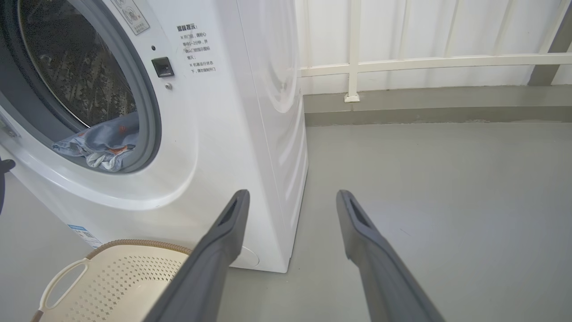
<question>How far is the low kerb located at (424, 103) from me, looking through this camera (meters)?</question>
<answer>0.868 m</answer>
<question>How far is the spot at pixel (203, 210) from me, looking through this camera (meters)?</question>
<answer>0.370 m</answer>
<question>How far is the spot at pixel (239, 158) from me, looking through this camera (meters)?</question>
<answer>0.285 m</answer>
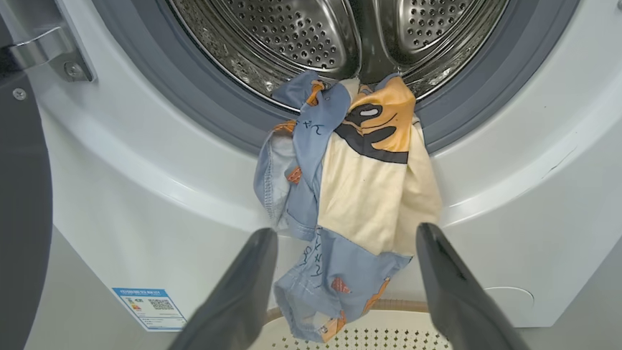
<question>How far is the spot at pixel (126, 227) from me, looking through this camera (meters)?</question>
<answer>0.348 m</answer>
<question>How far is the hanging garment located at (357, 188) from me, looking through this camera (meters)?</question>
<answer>0.265 m</answer>
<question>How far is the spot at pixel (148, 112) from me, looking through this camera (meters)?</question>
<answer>0.284 m</answer>
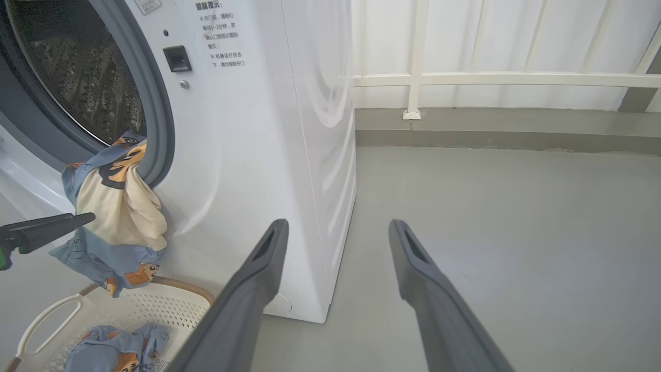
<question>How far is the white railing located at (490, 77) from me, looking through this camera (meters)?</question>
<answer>0.816 m</answer>
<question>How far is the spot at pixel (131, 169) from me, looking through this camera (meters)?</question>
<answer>0.312 m</answer>
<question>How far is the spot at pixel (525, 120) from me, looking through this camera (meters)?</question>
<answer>0.855 m</answer>
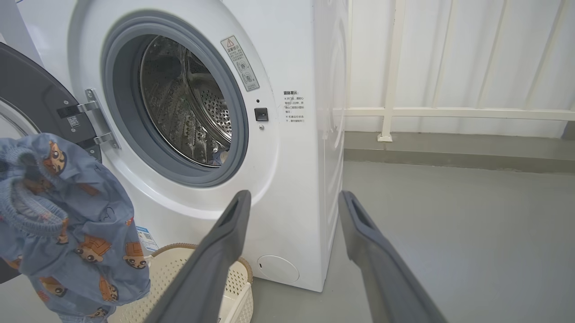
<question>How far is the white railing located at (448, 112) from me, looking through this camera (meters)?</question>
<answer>0.912 m</answer>
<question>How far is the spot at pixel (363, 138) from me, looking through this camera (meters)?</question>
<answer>1.069 m</answer>
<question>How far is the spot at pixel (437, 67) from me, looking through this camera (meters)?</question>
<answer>0.872 m</answer>
